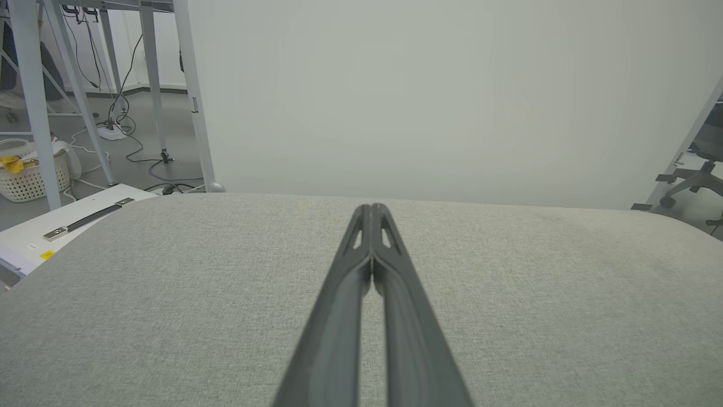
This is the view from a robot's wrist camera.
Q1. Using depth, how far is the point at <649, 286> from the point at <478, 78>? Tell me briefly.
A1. From the point at <649, 286> to the point at <478, 78> it is 41.6 centimeters.

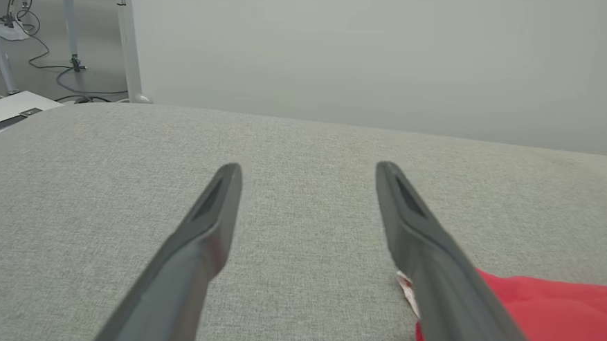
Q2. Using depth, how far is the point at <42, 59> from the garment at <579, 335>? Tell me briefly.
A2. From the point at <42, 59> to the garment at <579, 335> it is 172.2 centimeters.

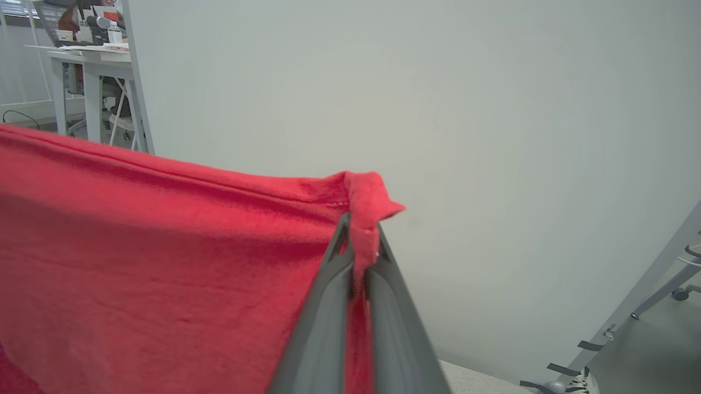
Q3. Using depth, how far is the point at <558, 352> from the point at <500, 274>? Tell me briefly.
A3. From the point at <558, 352> to the point at <500, 274> it is 24.2 centimeters.

